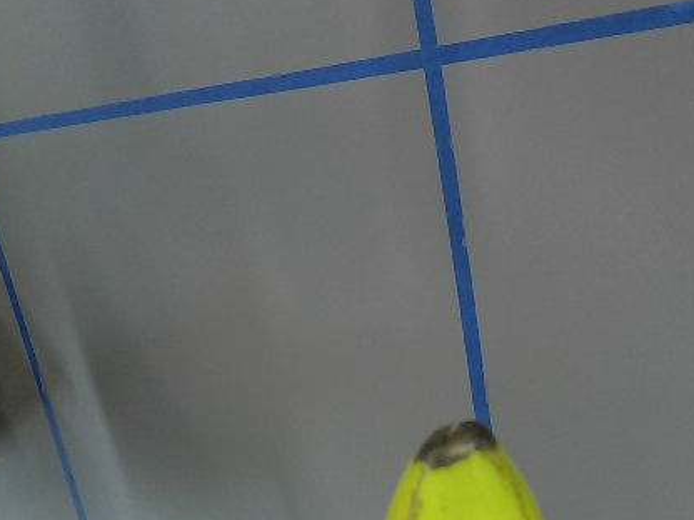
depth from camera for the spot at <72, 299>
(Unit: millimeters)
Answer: 610
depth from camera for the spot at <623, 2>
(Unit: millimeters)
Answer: 355
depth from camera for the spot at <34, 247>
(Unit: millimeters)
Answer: 613
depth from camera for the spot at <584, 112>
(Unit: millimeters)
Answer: 378
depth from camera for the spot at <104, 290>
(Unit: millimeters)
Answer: 589
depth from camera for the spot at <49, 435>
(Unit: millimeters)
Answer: 681
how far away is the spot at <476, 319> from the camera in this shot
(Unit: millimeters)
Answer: 443
